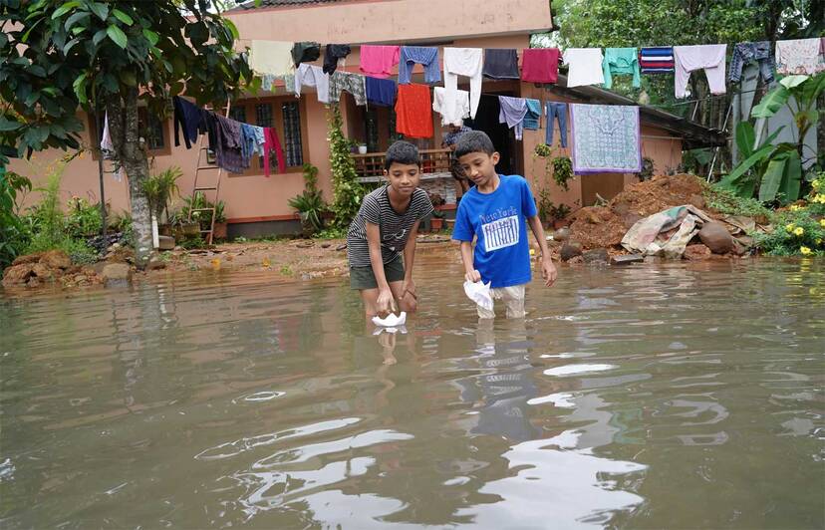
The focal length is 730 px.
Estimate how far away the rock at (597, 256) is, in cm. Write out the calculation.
Edges: (581, 256), (609, 254)
Actual span ≈ 36.5 cm
Apparent span = √((609 − 581)² + (256 − 254)²) = 28 px
Depth = focal length × actual span ÷ apparent span = 730 × 36.5 ÷ 28 = 951.6 cm
